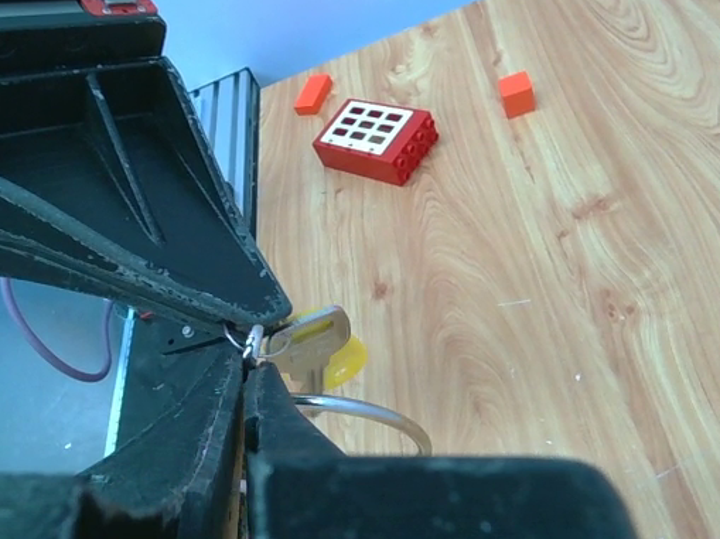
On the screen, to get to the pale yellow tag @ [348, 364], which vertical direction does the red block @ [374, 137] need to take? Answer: down
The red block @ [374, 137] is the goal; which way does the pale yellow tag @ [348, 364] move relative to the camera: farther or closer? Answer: farther
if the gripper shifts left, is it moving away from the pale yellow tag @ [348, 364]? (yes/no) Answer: yes
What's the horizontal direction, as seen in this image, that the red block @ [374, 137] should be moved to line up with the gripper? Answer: left
